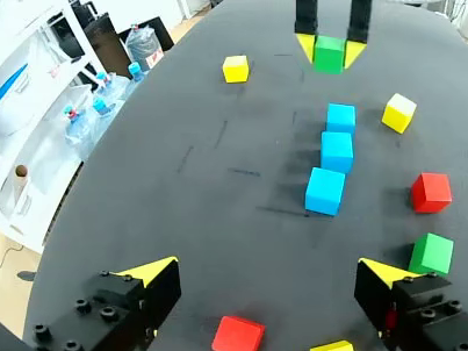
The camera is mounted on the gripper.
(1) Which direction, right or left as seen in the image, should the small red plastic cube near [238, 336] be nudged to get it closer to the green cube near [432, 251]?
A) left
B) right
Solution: B) right
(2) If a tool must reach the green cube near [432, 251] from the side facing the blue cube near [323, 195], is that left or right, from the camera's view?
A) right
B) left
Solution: B) left
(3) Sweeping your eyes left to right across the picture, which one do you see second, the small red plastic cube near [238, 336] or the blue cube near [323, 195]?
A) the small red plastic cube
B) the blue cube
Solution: B) the blue cube
